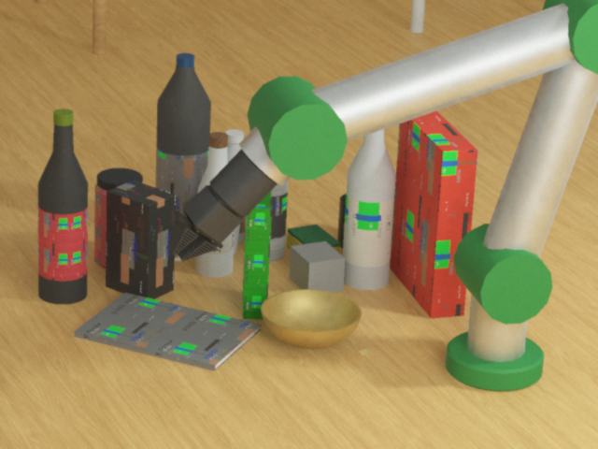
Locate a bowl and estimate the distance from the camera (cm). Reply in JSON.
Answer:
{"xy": [310, 317], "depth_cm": 325.6}

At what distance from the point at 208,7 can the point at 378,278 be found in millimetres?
1532

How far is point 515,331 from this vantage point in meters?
3.080

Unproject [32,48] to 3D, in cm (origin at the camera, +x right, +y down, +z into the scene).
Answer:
(-55.6, -36.7, 444.8)

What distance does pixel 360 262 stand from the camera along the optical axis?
3.373 m

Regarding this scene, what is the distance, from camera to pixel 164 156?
3.481 m

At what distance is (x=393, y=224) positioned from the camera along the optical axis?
3436mm

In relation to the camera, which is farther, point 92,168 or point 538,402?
point 92,168

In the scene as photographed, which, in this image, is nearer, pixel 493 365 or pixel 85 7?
pixel 493 365

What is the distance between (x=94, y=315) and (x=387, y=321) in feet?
1.472

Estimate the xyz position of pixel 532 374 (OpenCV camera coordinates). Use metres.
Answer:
(0.338, 0.217, 3.089)

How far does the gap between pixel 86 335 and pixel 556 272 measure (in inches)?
31.75

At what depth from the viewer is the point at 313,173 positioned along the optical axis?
2.867 meters

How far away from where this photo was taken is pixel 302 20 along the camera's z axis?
4.719 meters

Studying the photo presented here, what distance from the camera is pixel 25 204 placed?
3.656m

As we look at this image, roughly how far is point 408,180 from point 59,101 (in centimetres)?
103.6

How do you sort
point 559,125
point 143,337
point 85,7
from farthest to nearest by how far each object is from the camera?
point 85,7
point 143,337
point 559,125

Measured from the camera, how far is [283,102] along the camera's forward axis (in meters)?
2.852
